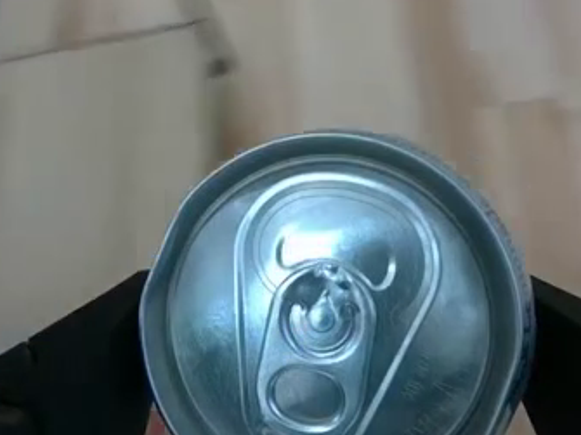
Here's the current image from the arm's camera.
nearer the camera? point column 543, row 305 or point column 372, row 63
Point column 543, row 305
Is point column 313, row 149 more remote from the camera than point column 233, row 47? Answer yes or no.
No
Between point column 557, row 160 and point column 255, row 96, what's closest to the camera?
Point column 557, row 160
What's the range from the camera to point column 85, row 186?
32.1cm
Determine the distance from point column 543, row 305 to point column 255, row 96.
30.0cm
Distance between point column 233, row 47 and point column 85, row 186 please
14.2cm
Distance of point column 313, row 149 relative to point column 557, row 160?
27.2cm
